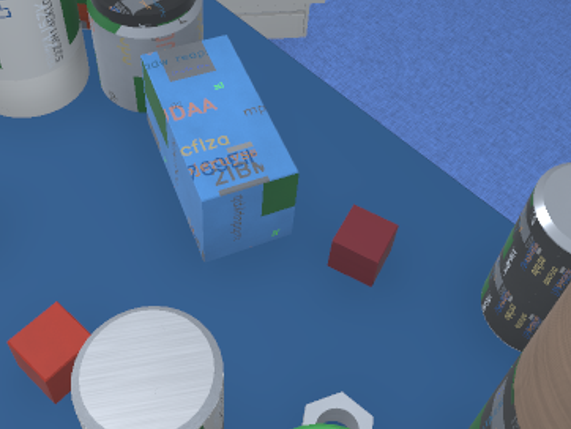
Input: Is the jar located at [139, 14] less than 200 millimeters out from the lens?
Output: no
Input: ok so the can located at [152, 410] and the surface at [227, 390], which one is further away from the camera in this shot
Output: the surface at [227, 390]
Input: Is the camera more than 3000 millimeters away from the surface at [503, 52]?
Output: no
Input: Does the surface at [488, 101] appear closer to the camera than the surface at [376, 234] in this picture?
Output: no
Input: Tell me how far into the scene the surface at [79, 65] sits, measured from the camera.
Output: 583 millimeters
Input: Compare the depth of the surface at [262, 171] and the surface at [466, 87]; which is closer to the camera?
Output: the surface at [262, 171]
